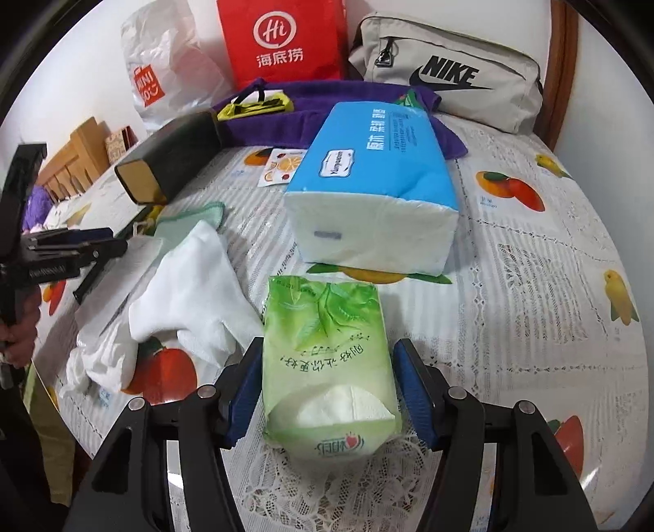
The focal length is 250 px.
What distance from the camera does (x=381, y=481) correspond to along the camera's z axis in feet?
0.280

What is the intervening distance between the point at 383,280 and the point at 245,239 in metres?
0.103

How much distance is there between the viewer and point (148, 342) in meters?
0.131

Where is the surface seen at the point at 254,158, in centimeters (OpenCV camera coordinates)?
(-8.7, -13.5, 25.1)

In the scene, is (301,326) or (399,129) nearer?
(301,326)

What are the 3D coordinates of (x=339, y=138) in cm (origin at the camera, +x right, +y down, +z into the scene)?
(0.5, -8.9, 14.3)

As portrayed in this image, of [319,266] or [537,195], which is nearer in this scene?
[319,266]

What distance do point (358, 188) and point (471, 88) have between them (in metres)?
0.375

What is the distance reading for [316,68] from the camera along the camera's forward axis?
0.351m

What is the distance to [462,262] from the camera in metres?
0.151

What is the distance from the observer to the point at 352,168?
11.9cm

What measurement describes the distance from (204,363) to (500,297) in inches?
7.19

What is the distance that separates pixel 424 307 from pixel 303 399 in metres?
0.085

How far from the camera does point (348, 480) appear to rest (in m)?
0.087

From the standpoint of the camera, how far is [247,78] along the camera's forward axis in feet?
1.242

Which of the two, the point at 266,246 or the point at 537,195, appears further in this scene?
the point at 537,195

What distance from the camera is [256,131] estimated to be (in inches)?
9.88
